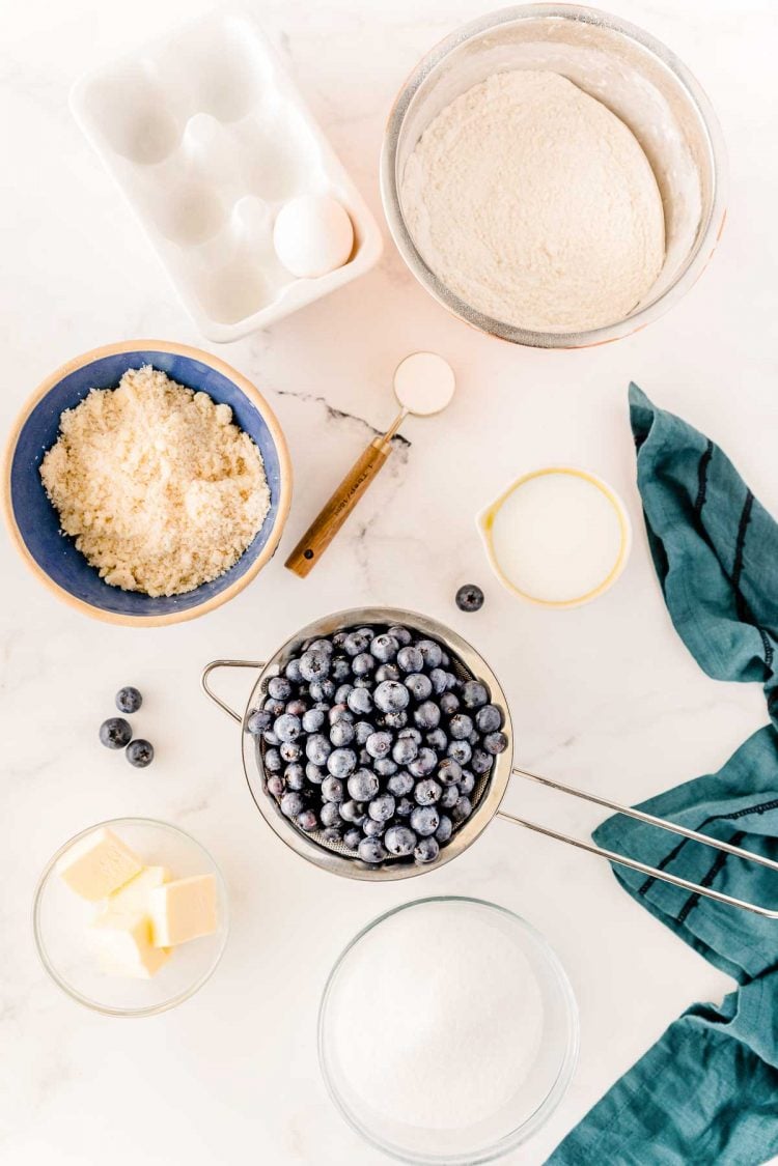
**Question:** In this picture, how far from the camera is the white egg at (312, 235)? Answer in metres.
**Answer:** 0.725 m

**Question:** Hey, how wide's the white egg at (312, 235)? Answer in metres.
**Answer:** 0.044 m

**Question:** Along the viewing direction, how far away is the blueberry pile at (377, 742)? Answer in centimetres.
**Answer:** 67.4 cm

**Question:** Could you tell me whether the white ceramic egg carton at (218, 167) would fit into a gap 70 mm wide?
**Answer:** nope

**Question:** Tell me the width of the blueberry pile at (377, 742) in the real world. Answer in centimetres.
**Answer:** 11.0 cm

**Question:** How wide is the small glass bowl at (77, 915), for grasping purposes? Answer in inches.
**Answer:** 4.3 in

